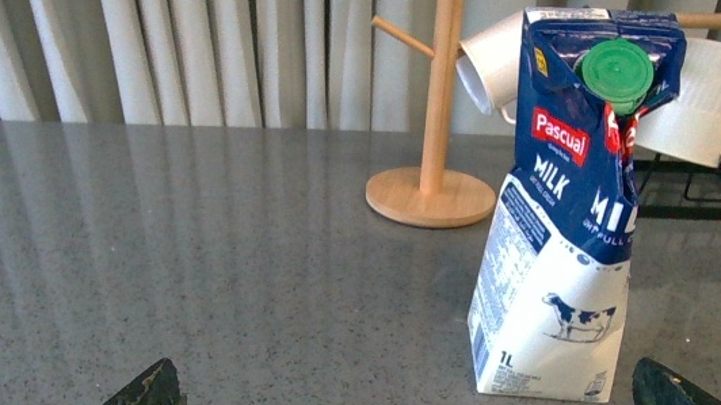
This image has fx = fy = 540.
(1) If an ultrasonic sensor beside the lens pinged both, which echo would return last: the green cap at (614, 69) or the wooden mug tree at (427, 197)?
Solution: The wooden mug tree
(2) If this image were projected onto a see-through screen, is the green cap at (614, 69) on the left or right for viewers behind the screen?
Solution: Left
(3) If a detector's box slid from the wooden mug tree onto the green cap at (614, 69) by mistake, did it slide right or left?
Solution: Right
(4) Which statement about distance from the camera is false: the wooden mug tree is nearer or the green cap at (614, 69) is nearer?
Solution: The wooden mug tree is nearer
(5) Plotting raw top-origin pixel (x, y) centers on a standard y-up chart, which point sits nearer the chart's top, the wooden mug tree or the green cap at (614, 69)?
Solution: The wooden mug tree
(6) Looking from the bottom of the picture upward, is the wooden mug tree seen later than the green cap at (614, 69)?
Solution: No
